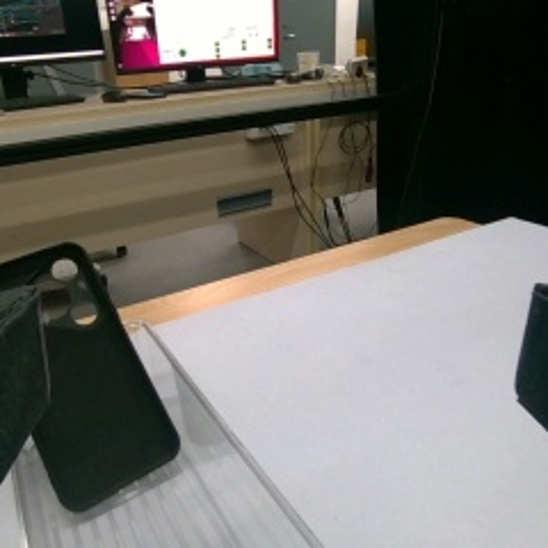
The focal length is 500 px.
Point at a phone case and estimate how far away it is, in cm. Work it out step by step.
Location: (90, 377)
Edge pixels: (21, 257), (126, 485)
Size in pixels = √((126 − 21)² + (485 − 257)²) = 251 px
Actual size ≈ 16.4 cm
Depth = focal length × actual size / size in pixels = 500 × 16.4 / 251 = 32.7 cm
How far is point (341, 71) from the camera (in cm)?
177.0
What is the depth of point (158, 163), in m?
1.505
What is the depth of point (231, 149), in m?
1.594
